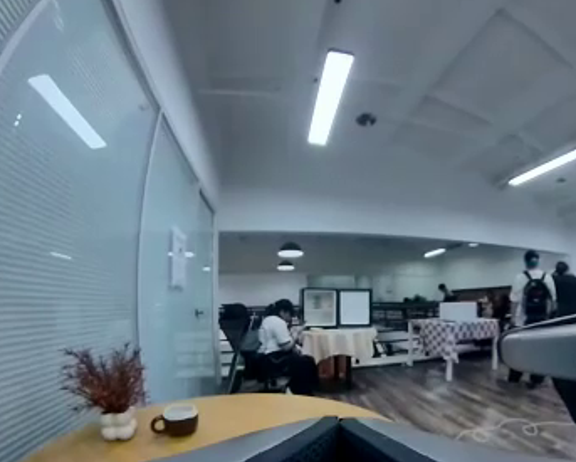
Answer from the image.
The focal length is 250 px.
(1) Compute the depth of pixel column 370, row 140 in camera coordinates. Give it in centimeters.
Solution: approx. 385.8 cm
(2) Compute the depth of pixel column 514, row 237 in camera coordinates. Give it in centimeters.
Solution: approx. 387.6 cm
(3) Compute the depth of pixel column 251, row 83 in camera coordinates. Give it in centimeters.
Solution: approx. 289.9 cm
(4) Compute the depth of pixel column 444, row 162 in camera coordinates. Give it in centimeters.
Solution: approx. 405.0 cm
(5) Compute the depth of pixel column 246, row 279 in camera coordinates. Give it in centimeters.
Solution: approx. 503.3 cm
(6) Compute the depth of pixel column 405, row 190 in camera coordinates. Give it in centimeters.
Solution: approx. 397.0 cm
